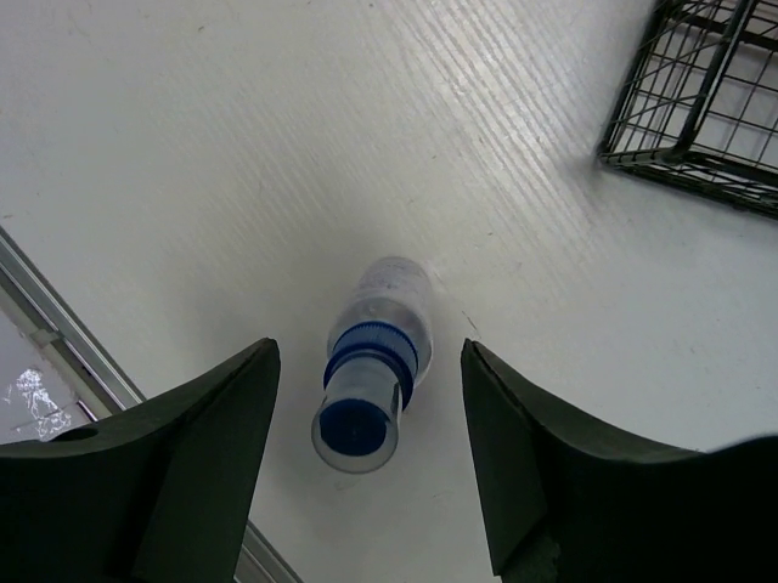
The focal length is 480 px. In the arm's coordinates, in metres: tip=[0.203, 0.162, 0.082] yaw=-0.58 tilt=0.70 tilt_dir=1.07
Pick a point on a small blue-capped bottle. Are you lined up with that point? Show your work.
Small blue-capped bottle: pixel (379, 346)
Spot straight below the gripper: (369, 351)
Error right in the image: about 0.005 m
Error up in the image: about 0.012 m
Image right, in the arm's axes = (cos(yaw), sin(yaw)) = (cos(-0.58), sin(-0.58)) = (0.836, -0.548)
Image up, in the arm's axes = (-sin(yaw), cos(yaw)) = (0.548, 0.836)
Move = error right * image right + error up * image up = 0.005 * (0.836, -0.548) + 0.012 * (0.548, 0.836) = (0.011, 0.007) m
Target = tip + move = (0.203, 0.162) + (0.011, 0.007) = (0.214, 0.169) m
Distance to move = sqrt(0.011^2 + 0.007^2) = 0.013 m
Lined up (within 0.02 m)? 0.013 < 0.02, so yes
